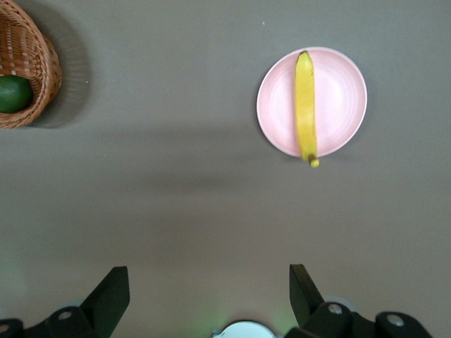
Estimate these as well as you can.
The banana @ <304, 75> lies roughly 0.407m from the fingertips.
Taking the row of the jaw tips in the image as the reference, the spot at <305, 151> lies above it.
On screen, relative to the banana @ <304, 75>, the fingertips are lower.
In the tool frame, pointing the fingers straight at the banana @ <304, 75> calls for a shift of 0.148m right and 0.187m up.
